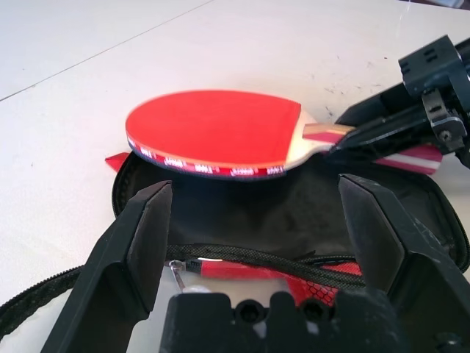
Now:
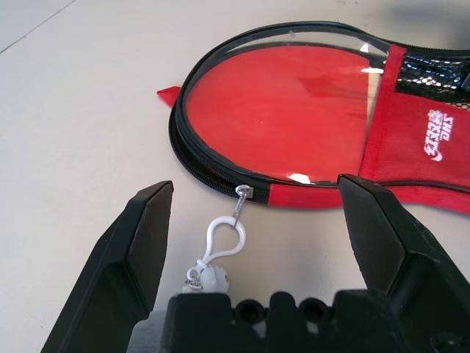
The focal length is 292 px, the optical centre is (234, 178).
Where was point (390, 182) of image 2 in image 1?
hidden
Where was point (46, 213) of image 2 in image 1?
[34, 262]
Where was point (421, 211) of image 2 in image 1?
hidden
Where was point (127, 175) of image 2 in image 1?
hidden
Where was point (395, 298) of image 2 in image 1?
on the gripper
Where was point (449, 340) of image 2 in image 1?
on the gripper
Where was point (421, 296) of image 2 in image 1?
on the gripper
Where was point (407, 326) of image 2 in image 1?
on the gripper
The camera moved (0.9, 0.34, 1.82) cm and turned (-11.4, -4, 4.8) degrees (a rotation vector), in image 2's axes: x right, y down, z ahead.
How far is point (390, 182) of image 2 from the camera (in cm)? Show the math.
Same point in image 1: hidden, so can't triangulate
Depth ~ 16.9 cm
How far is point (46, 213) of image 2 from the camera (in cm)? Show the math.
Same point in image 1: (34, 262)
Lens distortion: small
With the camera's turn undone = (34, 262) rotated by (11.4, 4, -4.8) degrees = (74, 214)
Parallax in x = 74 - 46 = 28 px
Pixels from centre = 74 - 234 = -160 px
Depth = (focal length * move right - pixels from centre * move ahead) / parallax = (292 * 0.9 - (-160) * 1.82) / 28 = (262.8 - (-291.2)) / 28 = 554 / 28 = 19.8 cm
